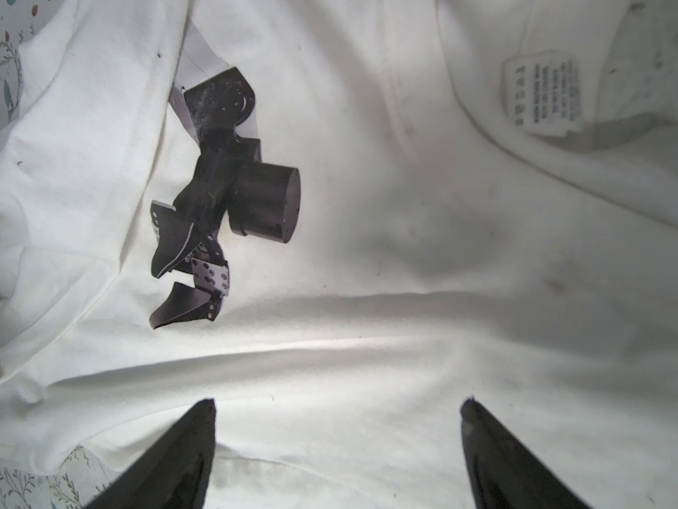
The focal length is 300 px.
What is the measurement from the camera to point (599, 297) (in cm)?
11.2

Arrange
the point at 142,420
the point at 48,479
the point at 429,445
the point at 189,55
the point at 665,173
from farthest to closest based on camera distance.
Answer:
the point at 48,479 → the point at 142,420 → the point at 189,55 → the point at 429,445 → the point at 665,173

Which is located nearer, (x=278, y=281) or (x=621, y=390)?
(x=621, y=390)

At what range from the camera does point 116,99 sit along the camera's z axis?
0.17 meters

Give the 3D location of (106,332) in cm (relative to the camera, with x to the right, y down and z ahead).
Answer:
(-17.3, 5.4, 22.2)

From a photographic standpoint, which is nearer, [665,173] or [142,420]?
[665,173]

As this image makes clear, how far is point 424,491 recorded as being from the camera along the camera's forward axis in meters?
0.15

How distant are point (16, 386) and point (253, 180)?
13.04 inches

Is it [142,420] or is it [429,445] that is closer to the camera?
[429,445]

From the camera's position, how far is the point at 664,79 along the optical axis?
0.10 metres

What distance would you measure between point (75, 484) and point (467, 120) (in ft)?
1.31

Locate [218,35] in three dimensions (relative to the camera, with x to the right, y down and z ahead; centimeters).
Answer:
(-6.5, -11.1, 15.9)

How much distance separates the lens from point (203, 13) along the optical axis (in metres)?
0.16

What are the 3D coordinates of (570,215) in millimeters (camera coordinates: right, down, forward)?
(87, -14, 113)

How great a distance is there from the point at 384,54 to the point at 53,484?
42.7 cm

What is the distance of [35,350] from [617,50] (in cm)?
41.1

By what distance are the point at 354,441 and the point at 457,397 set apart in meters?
0.06

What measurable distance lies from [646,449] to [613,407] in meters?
0.02

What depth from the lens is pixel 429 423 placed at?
14.2 cm

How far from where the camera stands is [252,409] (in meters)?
0.18

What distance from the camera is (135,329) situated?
0.21m

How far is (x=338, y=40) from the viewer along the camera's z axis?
13.7cm

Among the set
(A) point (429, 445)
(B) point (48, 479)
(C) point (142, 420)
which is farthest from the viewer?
(B) point (48, 479)
